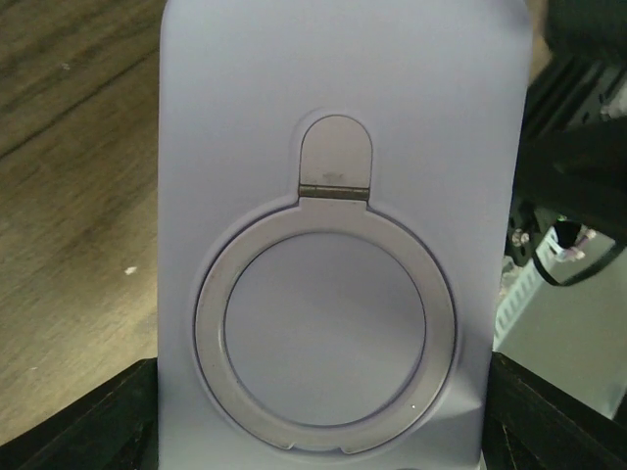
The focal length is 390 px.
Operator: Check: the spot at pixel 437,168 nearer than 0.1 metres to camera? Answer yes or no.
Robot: Yes.
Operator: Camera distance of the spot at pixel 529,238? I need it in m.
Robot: 0.350 metres.
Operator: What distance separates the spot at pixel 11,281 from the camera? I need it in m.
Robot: 0.150 metres.
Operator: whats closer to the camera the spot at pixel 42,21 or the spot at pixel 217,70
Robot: The spot at pixel 217,70.
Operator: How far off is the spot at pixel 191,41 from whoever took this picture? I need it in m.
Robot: 0.076 metres.
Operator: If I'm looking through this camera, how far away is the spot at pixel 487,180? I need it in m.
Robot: 0.079 metres.
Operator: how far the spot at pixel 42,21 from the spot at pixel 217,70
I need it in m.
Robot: 0.117 metres.
